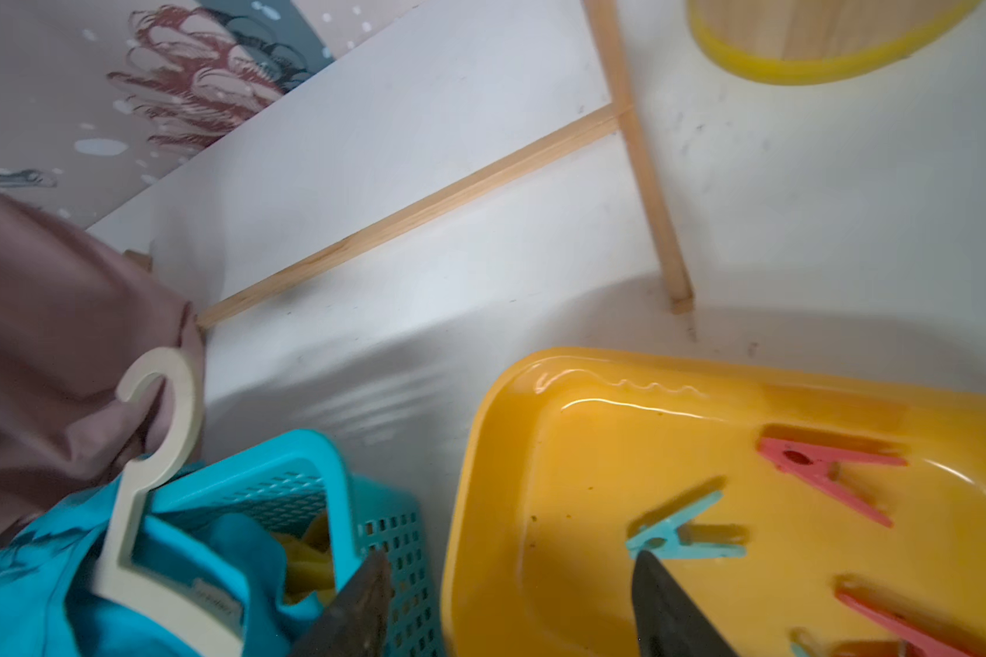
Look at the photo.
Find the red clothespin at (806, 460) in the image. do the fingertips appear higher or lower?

lower

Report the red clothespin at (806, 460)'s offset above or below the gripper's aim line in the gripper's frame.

4.4cm down

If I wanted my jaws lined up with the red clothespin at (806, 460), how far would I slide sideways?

14.4cm right

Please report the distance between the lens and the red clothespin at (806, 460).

19.1cm

